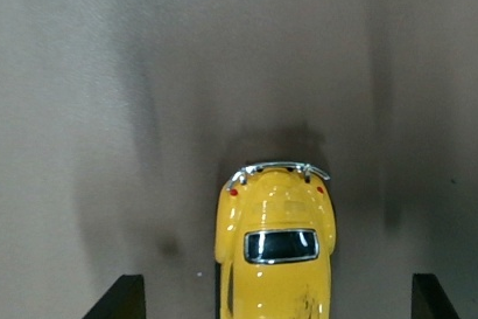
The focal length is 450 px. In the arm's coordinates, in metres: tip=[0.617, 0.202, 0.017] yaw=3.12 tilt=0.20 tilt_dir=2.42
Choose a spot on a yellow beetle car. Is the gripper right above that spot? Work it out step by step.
Yellow beetle car: at (275, 275)
Going straight down, the gripper lands at: (279, 282)
Offset right in the image: about -0.002 m
Offset up in the image: about 0.013 m
Image right, in the arm's axes = (cos(yaw), sin(yaw)) = (cos(3.12), sin(3.12)) = (-1.000, 0.022)
Image up, in the arm's axes = (-sin(yaw), cos(yaw)) = (-0.022, -1.000)
Move = offset right * image right + offset up * image up = -0.002 * (-1.000, 0.022) + 0.013 * (-0.022, -1.000) = (0.002, -0.013) m
New position = tip + move = (0.617, 0.202) + (0.002, -0.013) = (0.619, 0.189) m
Length of the move = sqrt(0.002^2 + (-0.013)^2) = 0.013 m
Lined up (within 0.02 m)? 0.013 < 0.02, so yes
